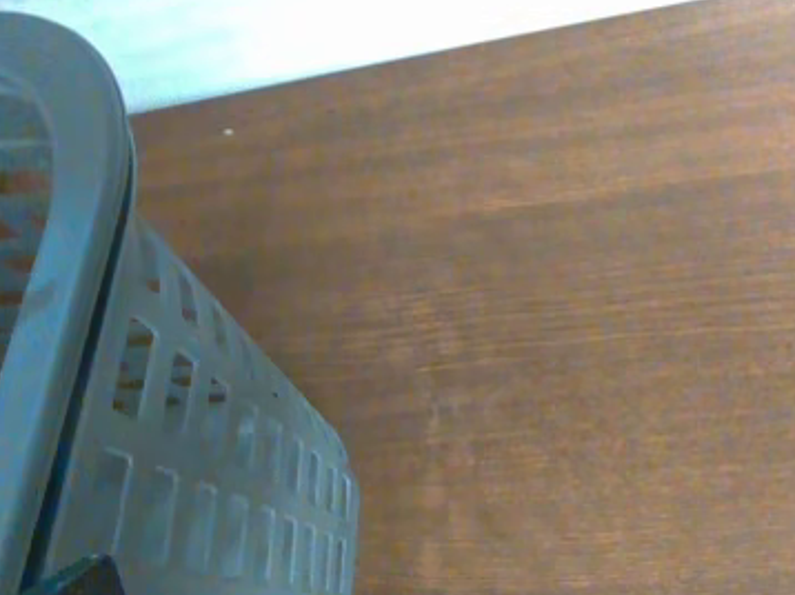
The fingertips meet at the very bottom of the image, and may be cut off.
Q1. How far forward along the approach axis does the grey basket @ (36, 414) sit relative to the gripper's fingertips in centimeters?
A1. Estimated 4.9 cm.

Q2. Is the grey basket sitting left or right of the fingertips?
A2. Going by the photo, left.

